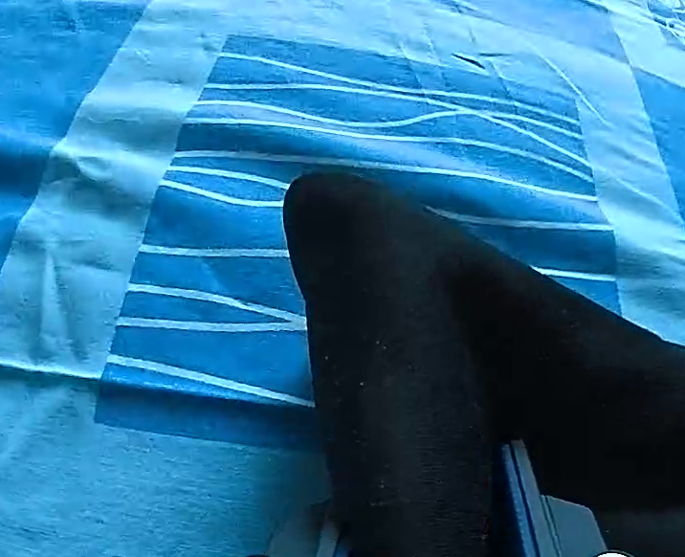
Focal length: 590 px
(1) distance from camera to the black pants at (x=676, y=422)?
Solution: About 129 mm.
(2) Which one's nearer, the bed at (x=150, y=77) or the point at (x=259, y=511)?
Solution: It looks like the point at (x=259, y=511) is nearer.
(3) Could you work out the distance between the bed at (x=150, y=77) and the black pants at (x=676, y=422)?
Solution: It's about 204 mm.
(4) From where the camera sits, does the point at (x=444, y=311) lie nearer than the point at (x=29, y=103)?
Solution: yes
